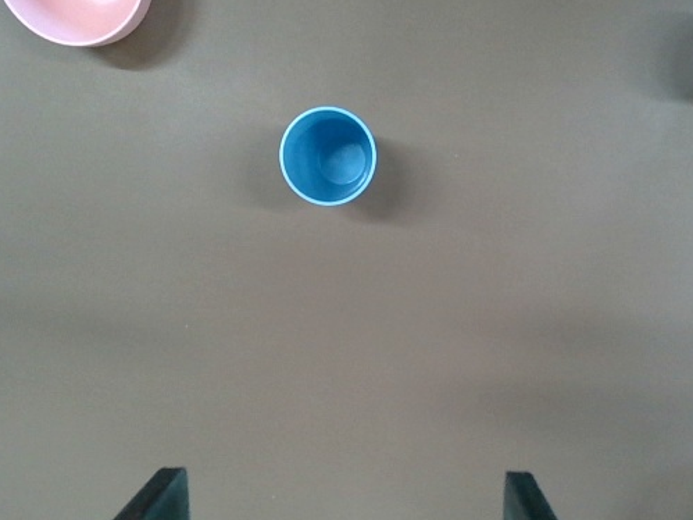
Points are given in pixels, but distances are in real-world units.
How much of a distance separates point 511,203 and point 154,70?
1.242ft

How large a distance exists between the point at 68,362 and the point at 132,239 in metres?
0.162

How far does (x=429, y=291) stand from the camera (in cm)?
56.0

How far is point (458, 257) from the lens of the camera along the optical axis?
0.552 metres

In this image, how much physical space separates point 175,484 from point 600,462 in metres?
0.568

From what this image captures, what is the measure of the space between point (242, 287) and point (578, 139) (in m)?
0.375

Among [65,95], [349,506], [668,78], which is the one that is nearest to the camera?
[668,78]

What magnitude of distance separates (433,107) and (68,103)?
1.201ft

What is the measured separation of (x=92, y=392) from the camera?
2.026 feet

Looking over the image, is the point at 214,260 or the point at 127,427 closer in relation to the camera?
the point at 214,260

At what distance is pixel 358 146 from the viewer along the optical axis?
541mm

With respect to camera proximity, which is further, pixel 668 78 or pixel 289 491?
pixel 289 491

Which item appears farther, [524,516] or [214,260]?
[214,260]

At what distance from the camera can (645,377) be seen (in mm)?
552

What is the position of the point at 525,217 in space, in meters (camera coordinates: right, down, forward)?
(0.183, -0.043, 0.539)

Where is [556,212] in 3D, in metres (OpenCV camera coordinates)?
(0.213, -0.049, 0.535)

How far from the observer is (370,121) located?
54.0cm

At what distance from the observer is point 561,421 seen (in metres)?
0.569

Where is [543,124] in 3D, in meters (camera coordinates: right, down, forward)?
(0.194, -0.133, 0.523)

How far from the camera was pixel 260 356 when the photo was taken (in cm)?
59.1

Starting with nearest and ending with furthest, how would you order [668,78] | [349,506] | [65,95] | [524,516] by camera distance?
[524,516]
[668,78]
[65,95]
[349,506]

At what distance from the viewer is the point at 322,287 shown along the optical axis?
57.1 centimetres

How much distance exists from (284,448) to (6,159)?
1.386 ft
